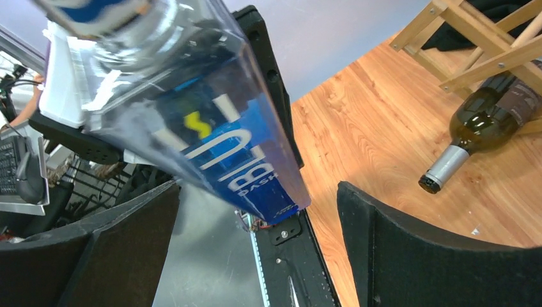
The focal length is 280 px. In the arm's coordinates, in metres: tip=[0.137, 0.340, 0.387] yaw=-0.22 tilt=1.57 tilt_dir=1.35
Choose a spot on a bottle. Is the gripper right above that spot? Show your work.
Bottle: at (497, 109)
Where the gripper would land: below the picture
Offset right in the picture ≈ 0.203 m
Offset up in the picture ≈ 0.187 m
Picture right, in the arm's axes = (cos(yaw), sin(yaw)) = (cos(-0.22), sin(-0.22)) = (0.976, -0.218)
Picture up, in the arm's axes = (-sin(yaw), cos(yaw)) = (0.218, 0.976)
Move = offset right * picture right + offset up * picture up = 0.203 * (0.976, -0.218) + 0.187 * (0.218, 0.976) = (0.239, 0.138) m
Target = tip + move = (0.137, 0.340) + (0.239, 0.138) = (0.376, 0.478) m
Length of the move = sqrt(0.239^2 + 0.138^2) = 0.276 m
Lined up (within 0.02 m)? 0.276 >= 0.02, so no
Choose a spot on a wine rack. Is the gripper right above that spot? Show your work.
Wine rack: at (511, 54)
Where the gripper would land: below the picture
Offset right in the picture ≈ 0.221 m
Offset up in the picture ≈ 0.203 m
Picture right, in the arm's axes = (cos(yaw), sin(yaw)) = (cos(-0.22), sin(-0.22)) = (0.976, -0.218)
Picture up, in the arm's axes = (-sin(yaw), cos(yaw)) = (0.218, 0.976)
Move = offset right * picture right + offset up * picture up = 0.221 * (0.976, -0.218) + 0.203 * (0.218, 0.976) = (0.260, 0.150) m
Target = tip + move = (0.137, 0.340) + (0.260, 0.150) = (0.397, 0.490) m
Length of the move = sqrt(0.260^2 + 0.150^2) = 0.300 m
Lined up (within 0.02 m)? 0.300 >= 0.02, so no
